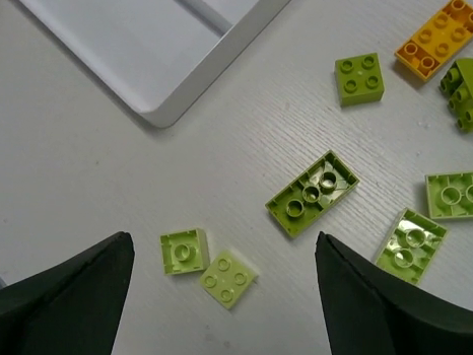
<question>Is the separation between the small lime brick near [227, 278] and the tool tip below 7.1 centimetres?
A. No
B. Yes</question>
<answer>A. No</answer>
<question>Along the approach axis, how far is the white tray near [155, 19] ahead of the jaws?
A. 27.1 centimetres
B. 43.7 centimetres</question>
<answer>A. 27.1 centimetres</answer>
<question>Give the lateral move that would center the gripper on the white tray near [155, 19].
A. left 7.3 centimetres
B. right 7.3 centimetres</question>
<answer>A. left 7.3 centimetres</answer>
